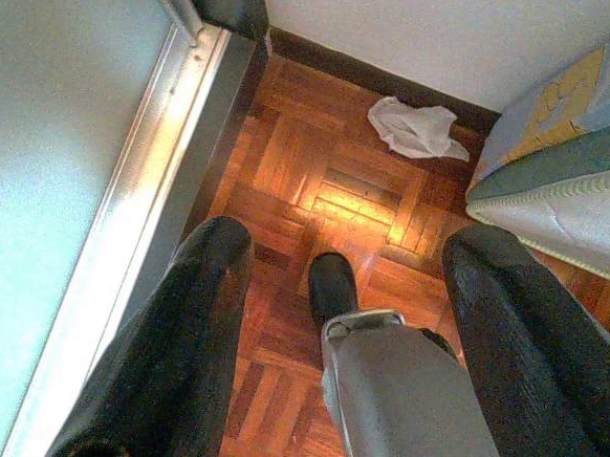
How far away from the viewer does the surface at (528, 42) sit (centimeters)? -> 41.9
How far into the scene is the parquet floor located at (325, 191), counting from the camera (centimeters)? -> 67.8
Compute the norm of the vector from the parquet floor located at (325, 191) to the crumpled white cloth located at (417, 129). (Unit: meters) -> 0.172
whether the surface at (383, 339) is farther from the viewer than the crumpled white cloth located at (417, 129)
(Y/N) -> N
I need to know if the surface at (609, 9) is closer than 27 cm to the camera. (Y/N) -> N
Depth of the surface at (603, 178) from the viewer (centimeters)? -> 31.1
